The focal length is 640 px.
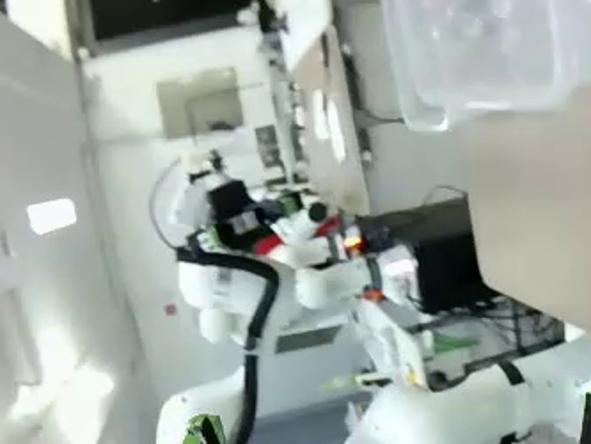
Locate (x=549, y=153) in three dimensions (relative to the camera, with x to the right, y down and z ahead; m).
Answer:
(0.318, -0.090, 0.769)

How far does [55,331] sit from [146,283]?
1844 millimetres

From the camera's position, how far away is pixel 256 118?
591.1 cm

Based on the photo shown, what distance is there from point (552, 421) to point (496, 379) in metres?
0.122

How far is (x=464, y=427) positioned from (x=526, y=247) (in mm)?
275

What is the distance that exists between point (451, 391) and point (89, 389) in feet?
12.664

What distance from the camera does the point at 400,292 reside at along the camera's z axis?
217.8 cm

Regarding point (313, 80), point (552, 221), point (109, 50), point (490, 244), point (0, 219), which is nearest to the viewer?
point (552, 221)

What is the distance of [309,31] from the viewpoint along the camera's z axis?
227.7 cm

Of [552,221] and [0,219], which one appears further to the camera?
[0,219]

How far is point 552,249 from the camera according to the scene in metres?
0.808

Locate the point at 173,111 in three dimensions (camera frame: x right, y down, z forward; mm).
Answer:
(-1138, -1020, 5835)

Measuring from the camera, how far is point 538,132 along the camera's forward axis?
78.0 centimetres

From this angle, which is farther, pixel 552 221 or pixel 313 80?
pixel 313 80

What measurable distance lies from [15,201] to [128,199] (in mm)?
1870

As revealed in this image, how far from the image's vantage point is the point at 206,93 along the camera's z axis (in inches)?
230.95

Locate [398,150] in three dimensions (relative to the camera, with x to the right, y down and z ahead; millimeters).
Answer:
(469, -334, 2933)

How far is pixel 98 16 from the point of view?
5.688m

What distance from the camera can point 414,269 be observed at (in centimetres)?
202.6

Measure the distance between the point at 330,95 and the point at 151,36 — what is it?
13.717 feet

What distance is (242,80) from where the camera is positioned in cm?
588.3

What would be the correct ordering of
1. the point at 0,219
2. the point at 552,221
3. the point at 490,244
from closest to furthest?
the point at 552,221 < the point at 490,244 < the point at 0,219

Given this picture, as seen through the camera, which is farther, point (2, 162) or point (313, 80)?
point (2, 162)
